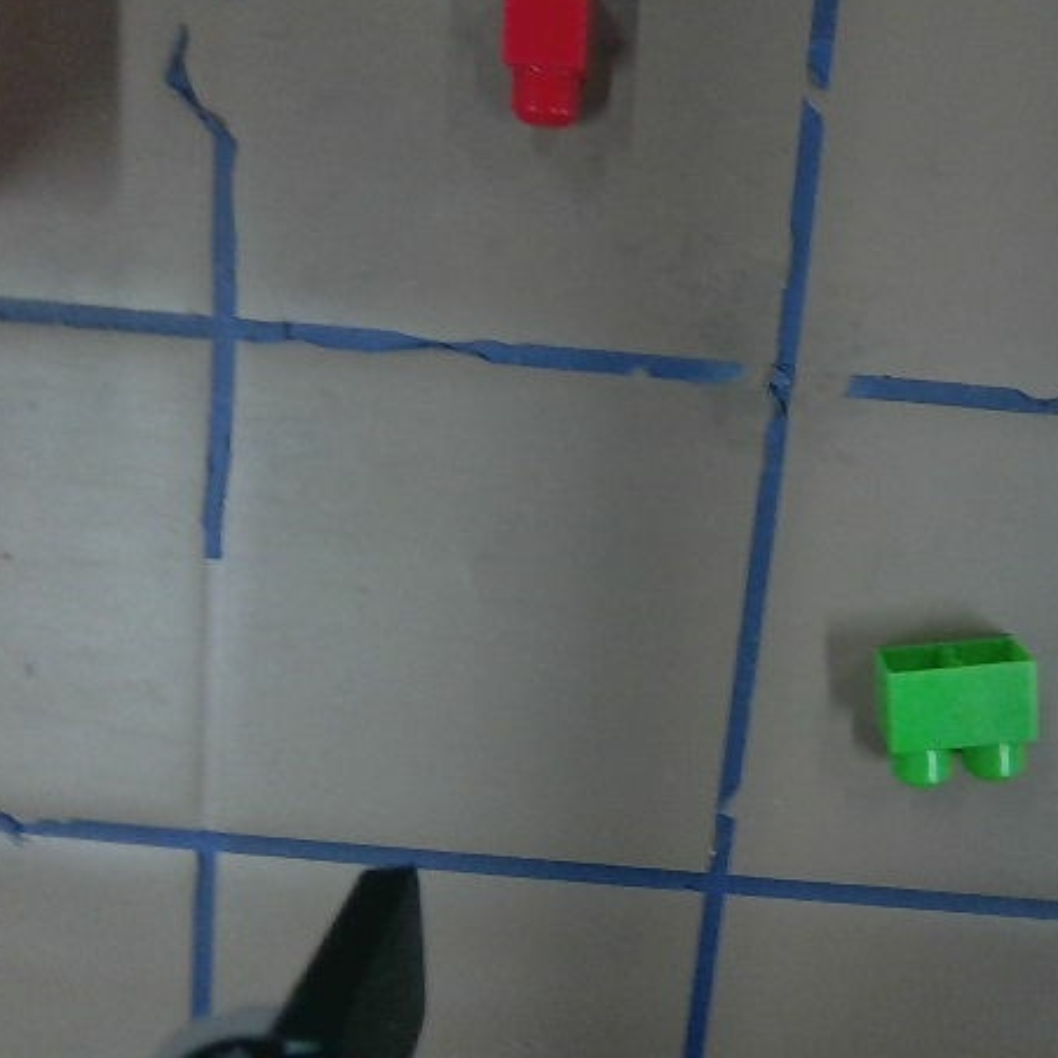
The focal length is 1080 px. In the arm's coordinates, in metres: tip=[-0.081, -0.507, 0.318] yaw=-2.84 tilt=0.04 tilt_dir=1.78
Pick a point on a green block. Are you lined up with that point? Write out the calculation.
Green block: at (960, 695)
Spot straight below the gripper: (699, 527)
Error right in the image ≈ 0.109 m
Error up in the image ≈ -0.070 m
Image right, in the arm's axes = (cos(yaw), sin(yaw)) = (cos(-2.84), sin(-2.84)) = (-0.955, -0.297)
Image up, in the arm's axes = (-sin(yaw), cos(yaw)) = (0.297, -0.955)
Move = error right · image right + error up · image up = 0.109 · (-0.955, -0.297) + (-0.070) · (0.297, -0.955) = (-0.125, 0.034) m
New position = tip + move = (-0.081, -0.507) + (-0.125, 0.034) = (-0.206, -0.473) m
Length of the move = √((-0.125)² + 0.034²) = 0.130 m
Lined up (within 0.02 m)? 0.130 ≥ 0.02, so no
